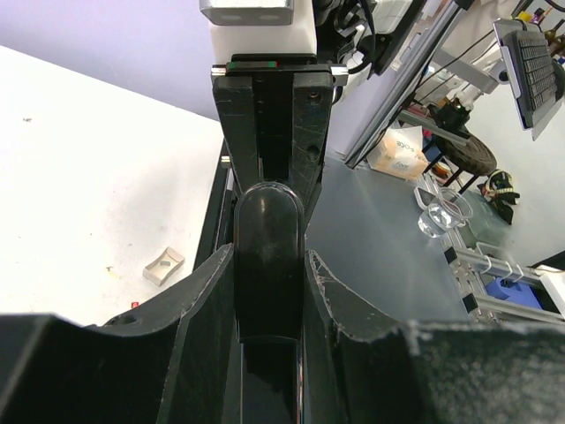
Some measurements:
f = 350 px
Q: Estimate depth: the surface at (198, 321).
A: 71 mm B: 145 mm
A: A
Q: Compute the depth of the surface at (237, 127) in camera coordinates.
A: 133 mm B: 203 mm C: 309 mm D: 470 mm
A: B
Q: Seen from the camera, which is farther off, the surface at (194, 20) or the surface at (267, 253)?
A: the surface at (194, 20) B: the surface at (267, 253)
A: A
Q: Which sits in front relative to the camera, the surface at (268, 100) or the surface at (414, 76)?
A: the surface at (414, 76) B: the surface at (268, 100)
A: B
